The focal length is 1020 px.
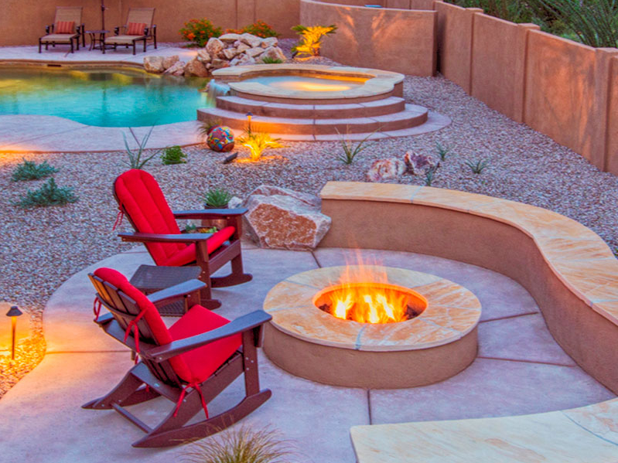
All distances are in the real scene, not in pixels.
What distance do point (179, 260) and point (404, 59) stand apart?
32.6ft

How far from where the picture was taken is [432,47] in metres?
15.4

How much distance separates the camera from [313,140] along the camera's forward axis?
1130cm

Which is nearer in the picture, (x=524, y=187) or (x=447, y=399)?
(x=447, y=399)

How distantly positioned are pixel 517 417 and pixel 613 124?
5981 millimetres

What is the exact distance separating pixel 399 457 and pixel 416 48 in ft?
40.7

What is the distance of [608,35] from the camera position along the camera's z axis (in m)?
11.3

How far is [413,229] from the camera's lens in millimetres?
7113

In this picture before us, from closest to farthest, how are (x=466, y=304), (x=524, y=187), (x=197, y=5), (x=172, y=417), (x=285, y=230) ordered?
(x=172, y=417)
(x=466, y=304)
(x=285, y=230)
(x=524, y=187)
(x=197, y=5)

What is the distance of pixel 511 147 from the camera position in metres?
10.7

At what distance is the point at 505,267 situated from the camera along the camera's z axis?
678 centimetres

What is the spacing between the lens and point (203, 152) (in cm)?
1040

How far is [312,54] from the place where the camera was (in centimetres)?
1577

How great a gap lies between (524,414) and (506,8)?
1087 centimetres

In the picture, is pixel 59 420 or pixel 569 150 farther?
pixel 569 150

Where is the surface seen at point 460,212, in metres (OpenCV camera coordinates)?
(0.98, -0.14, 6.90)

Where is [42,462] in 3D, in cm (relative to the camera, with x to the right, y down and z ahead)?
(-113, 97, 426)

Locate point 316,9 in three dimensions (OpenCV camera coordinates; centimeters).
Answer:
(11, -367, 1679)

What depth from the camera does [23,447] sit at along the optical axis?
437cm

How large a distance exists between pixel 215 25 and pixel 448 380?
14.7m

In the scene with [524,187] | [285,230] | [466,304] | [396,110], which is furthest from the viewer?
[396,110]

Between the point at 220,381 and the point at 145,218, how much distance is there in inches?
62.6
